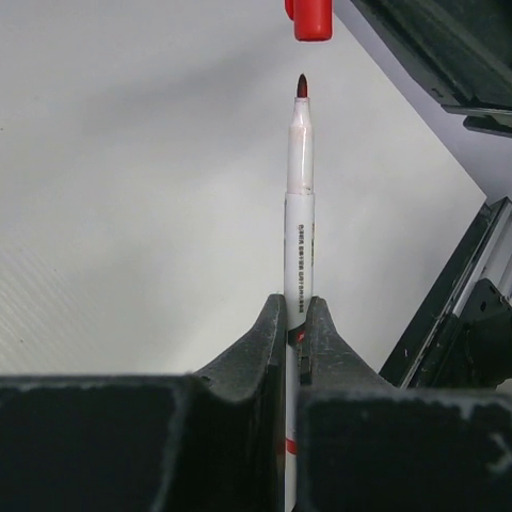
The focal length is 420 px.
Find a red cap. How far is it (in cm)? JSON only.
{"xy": [309, 16], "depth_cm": 11.4}
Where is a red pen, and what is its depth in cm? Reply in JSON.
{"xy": [301, 213], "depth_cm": 13.4}
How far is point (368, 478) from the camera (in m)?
0.030
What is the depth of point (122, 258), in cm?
28.1
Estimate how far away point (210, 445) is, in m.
0.042
